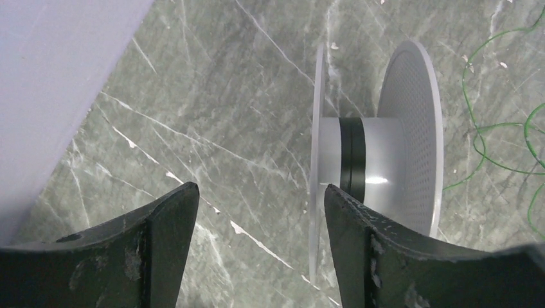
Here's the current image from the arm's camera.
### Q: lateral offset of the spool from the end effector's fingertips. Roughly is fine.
right by 0.08 meters

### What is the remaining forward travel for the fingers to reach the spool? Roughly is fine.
0.05 meters

